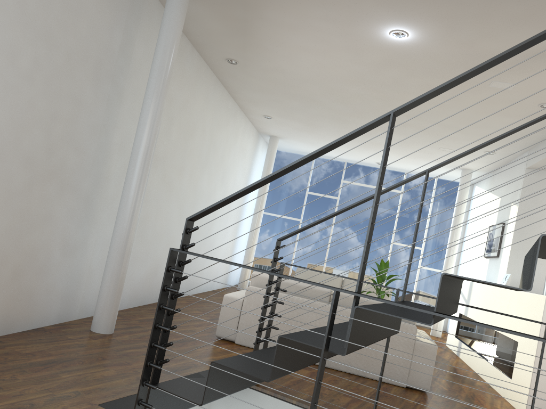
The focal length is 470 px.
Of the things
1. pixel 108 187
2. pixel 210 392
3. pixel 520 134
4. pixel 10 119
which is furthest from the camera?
pixel 520 134

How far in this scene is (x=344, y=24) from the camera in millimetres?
3304

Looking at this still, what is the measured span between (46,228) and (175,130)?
69.8 inches

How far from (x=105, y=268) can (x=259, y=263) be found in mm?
5128

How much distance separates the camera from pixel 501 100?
13.2ft

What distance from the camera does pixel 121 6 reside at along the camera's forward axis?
10.1 ft

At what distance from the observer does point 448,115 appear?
4.68 metres

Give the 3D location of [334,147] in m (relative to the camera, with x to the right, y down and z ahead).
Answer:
(0.22, -0.25, 1.71)

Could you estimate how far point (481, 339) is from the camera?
182 inches

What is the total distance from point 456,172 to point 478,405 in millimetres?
4472

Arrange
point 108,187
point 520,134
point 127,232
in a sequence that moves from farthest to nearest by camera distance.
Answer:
point 520,134 → point 108,187 → point 127,232

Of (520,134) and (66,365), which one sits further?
(520,134)

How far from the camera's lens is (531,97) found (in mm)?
3855

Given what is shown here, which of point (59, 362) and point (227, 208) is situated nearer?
point (59, 362)

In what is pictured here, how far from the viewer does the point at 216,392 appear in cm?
183

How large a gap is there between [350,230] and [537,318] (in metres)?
4.65

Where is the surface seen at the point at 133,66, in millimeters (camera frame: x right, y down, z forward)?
(-995, -1072, 3373)

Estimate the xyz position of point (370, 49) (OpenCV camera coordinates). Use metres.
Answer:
(0.74, -1.28, 3.61)

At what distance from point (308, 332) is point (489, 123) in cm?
371

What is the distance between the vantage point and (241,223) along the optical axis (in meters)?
7.31

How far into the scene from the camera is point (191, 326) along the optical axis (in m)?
3.88

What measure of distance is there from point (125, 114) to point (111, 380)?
191cm

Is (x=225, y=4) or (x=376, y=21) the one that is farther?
(x=225, y=4)
